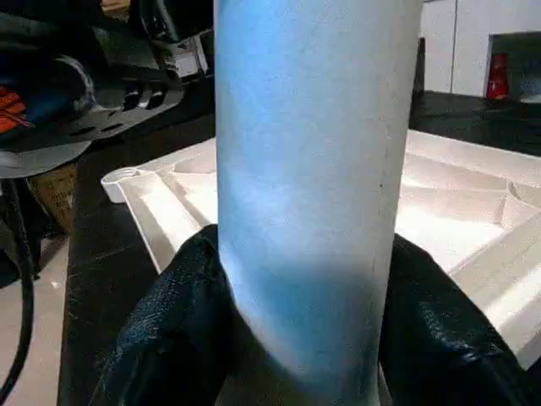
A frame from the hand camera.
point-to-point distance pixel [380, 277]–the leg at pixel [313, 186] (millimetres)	28
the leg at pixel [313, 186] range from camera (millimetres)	64
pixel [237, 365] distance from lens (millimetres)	82
